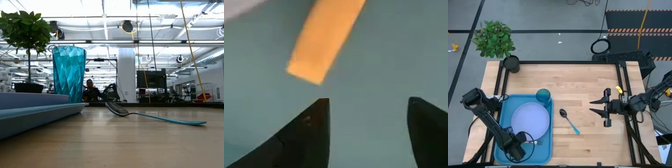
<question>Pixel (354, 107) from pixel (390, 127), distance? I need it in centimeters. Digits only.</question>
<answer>2.8</answer>
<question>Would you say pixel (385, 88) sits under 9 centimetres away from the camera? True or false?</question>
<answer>False.</answer>
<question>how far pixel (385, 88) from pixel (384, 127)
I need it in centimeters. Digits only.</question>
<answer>3.2</answer>
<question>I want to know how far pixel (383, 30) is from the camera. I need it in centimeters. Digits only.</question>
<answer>14.0</answer>
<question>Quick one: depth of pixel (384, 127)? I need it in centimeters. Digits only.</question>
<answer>18.3</answer>
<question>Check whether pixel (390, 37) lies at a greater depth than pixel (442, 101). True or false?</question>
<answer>False.</answer>
